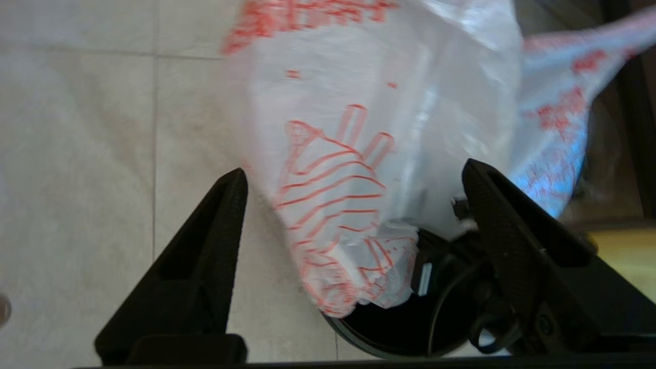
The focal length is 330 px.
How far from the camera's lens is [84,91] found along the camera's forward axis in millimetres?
577

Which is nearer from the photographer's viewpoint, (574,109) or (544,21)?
(574,109)

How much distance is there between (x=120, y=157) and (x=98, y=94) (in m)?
0.120

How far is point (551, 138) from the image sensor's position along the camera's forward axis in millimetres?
553

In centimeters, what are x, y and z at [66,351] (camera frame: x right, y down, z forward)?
(-39.5, 25.0, 51.2)

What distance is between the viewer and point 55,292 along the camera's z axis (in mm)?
519

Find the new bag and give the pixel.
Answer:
(359, 127)

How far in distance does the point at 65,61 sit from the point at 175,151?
0.774 feet

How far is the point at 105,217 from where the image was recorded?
0.551m

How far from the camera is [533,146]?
562mm

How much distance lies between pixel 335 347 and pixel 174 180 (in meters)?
0.415

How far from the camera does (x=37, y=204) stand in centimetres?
53.0

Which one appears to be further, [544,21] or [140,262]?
[544,21]

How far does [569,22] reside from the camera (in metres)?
0.880

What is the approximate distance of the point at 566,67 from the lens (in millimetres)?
521

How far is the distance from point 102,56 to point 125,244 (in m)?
0.335

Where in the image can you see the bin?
[389, 339]

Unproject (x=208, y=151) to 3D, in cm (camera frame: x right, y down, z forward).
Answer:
(-21.4, -6.6, 61.4)

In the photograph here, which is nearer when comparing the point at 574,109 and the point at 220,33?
the point at 574,109
